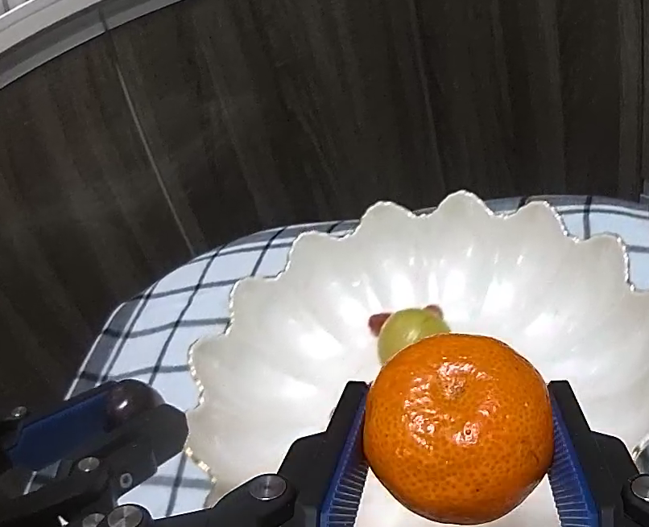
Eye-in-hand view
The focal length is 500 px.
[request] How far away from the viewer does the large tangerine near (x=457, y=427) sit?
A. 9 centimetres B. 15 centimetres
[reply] A. 9 centimetres
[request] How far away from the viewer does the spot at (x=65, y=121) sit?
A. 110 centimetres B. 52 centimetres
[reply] B. 52 centimetres
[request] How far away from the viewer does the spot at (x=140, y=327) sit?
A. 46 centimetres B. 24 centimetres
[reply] A. 46 centimetres
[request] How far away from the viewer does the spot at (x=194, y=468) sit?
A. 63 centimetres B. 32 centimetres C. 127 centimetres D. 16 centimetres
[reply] B. 32 centimetres
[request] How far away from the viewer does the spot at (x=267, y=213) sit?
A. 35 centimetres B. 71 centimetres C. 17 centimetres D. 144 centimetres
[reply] B. 71 centimetres
